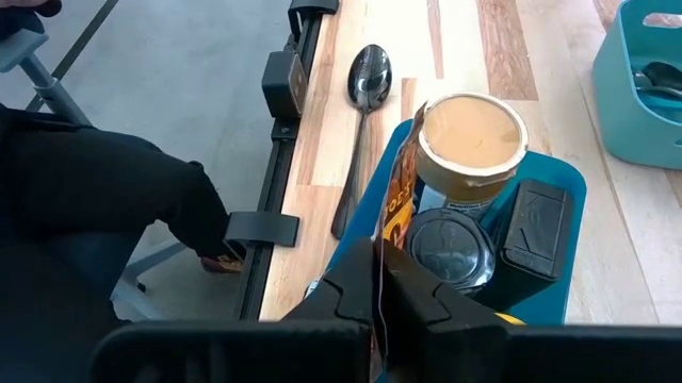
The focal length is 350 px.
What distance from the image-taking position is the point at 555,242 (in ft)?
0.591

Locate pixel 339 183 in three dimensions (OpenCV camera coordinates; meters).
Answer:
(-0.002, -0.009, 0.304)

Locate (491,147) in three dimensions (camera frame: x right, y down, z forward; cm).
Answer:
(7.7, -2.4, 17.8)

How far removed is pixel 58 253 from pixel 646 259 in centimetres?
81.8

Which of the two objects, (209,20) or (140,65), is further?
(209,20)

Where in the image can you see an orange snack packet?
[402, 202]

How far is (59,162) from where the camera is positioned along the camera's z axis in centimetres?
62.4

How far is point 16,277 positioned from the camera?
1.716ft

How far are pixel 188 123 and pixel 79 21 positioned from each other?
1.094m

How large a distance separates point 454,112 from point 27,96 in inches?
82.92

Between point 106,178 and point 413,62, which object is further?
point 106,178

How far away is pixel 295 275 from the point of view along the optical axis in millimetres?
266

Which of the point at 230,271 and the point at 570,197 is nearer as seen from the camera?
the point at 570,197

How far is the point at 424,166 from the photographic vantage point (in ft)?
0.607

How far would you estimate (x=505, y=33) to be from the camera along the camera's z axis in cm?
38.9

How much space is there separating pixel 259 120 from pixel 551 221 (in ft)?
4.473

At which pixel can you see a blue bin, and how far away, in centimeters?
[554, 175], 22.8 centimeters

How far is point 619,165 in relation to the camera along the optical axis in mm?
295

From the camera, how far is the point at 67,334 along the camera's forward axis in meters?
0.509
